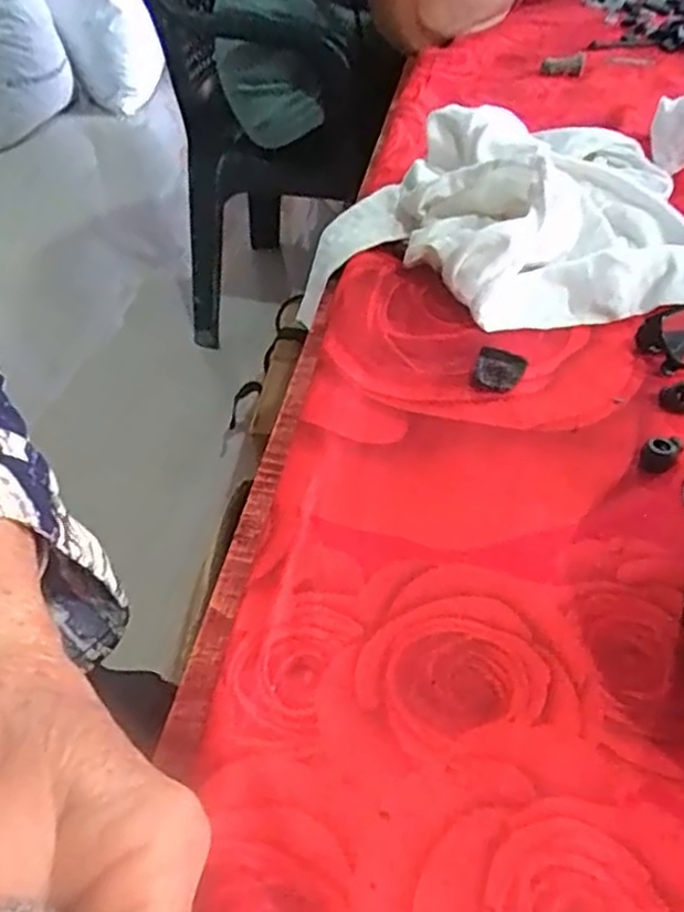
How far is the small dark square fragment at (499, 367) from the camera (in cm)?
36.1
